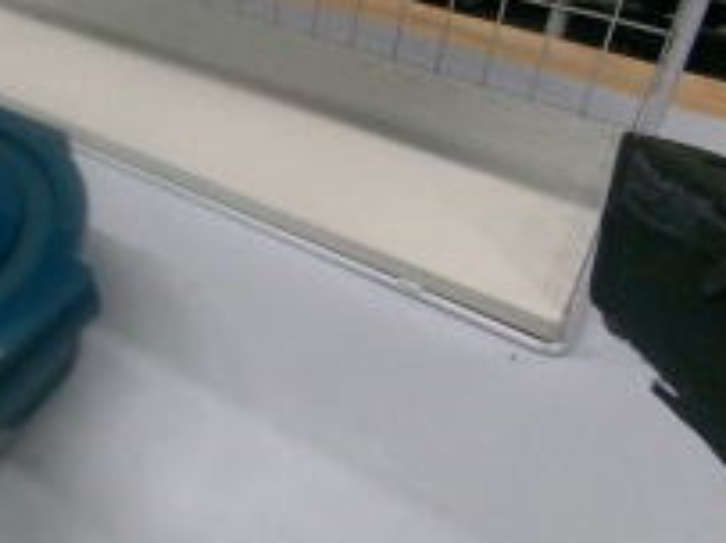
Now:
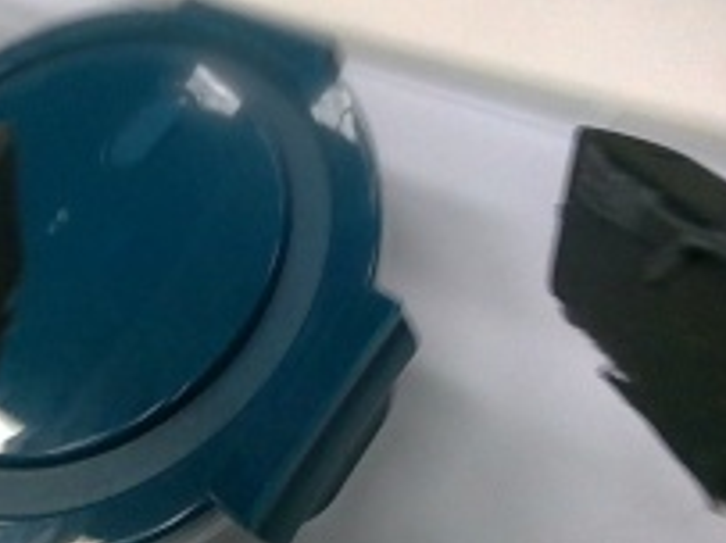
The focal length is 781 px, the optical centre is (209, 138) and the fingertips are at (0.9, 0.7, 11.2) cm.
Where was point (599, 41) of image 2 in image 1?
[412, 216]
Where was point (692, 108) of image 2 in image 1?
[478, 284]
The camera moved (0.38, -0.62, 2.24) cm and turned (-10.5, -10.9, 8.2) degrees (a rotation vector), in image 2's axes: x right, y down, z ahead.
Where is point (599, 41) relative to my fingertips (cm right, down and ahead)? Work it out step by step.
Same point in image 1: (412, 216)
Lens distortion: small, but the shift is too small to rely on once the turn is undone
Depth by eye ≈ 27.8 cm
Right of the camera = (x - centre x) · depth / focal length = (599 - 209) · 27.8 / 781 = 13.9 cm
Down from the camera = (y - centre y) · depth / focal length = (41 - 138) · 27.8 / 781 = -3.5 cm
Offset = (right, down, depth) - fingertips = (13.9, -3.5, 27.8) - (0.9, 0.7, 11.2) = (13.0, -4.2, 16.6) cm
Between the fingers? no
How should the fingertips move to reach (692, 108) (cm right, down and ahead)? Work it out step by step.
Same point in image 1: (478, 284)
Lens distortion: small, but the shift is too small to rely on once the turn is undone
Depth by eye ≈ 24.7 cm
Right of the camera = (x - centre x) · depth / focal length = (692 - 209) · 24.7 / 781 = 15.3 cm
Down from the camera = (y - centre y) · depth / focal length = (108 - 138) · 24.7 / 781 = -0.9 cm
Offset = (right, down, depth) - fingertips = (15.3, -0.9, 24.7) - (0.9, 0.7, 11.2) = (14.4, -1.6, 13.5) cm
Between the fingers? no
